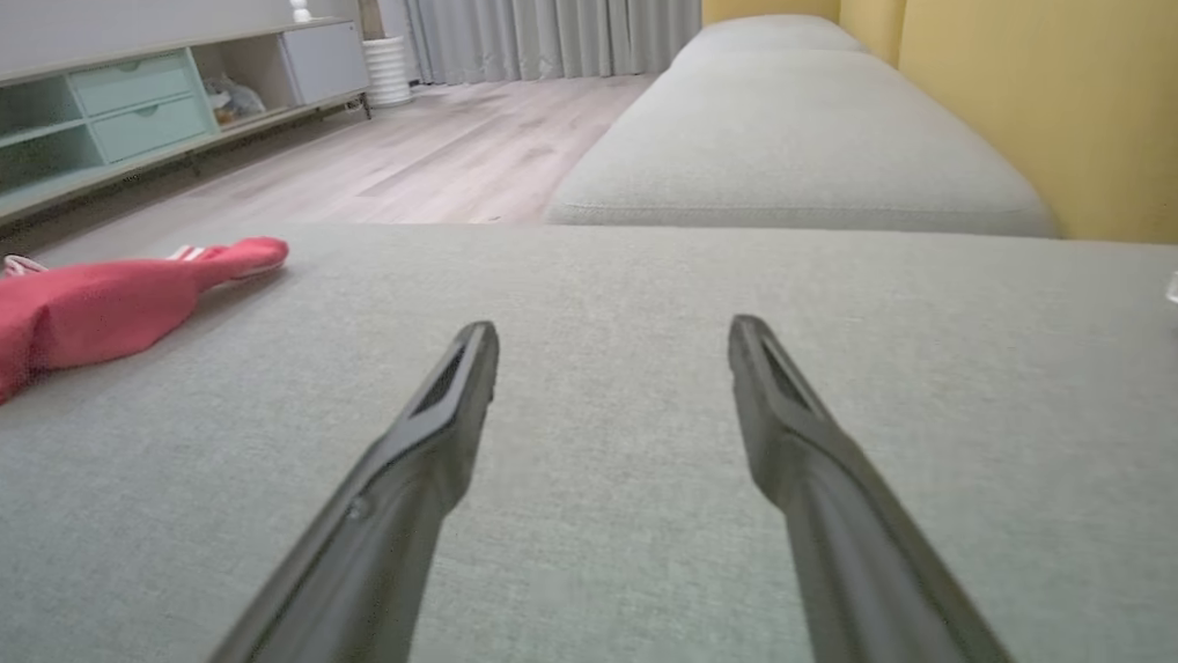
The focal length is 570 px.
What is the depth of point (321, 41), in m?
2.607
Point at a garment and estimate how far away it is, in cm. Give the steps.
Position in the image: (38, 323)
Endpoints: (46, 270), (82, 366)
Apparent size = √((82 - 46)² + (366 - 270)²) = 103 px
Real size ≈ 6.1 cm
Distance = focal length × real size / apparent size = 570 × 6.1 / 103 = 33.8 cm
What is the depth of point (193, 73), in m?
2.035
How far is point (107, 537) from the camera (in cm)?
23.4
